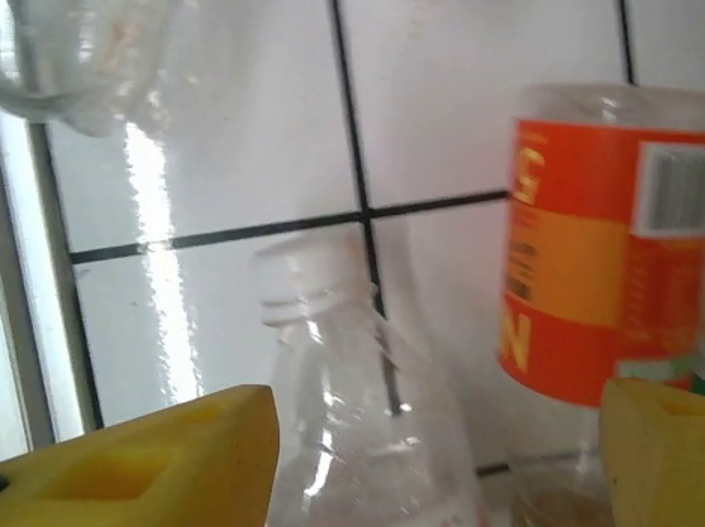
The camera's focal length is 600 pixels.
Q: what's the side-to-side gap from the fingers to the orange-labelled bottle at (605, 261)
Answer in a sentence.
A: In the left-right direction, the orange-labelled bottle at (605, 261) is displaced from the claw by 4.5 cm to the right.
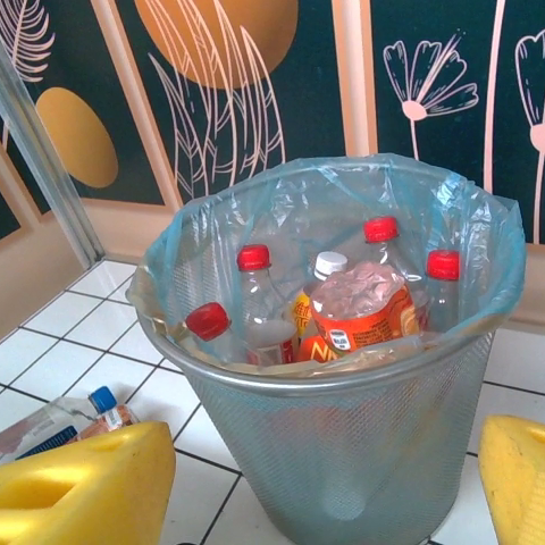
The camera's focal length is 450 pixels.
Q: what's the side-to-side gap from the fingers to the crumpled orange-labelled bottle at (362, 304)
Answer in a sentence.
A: In the left-right direction, the crumpled orange-labelled bottle at (362, 304) is displaced from the claw by 2.6 cm to the right.
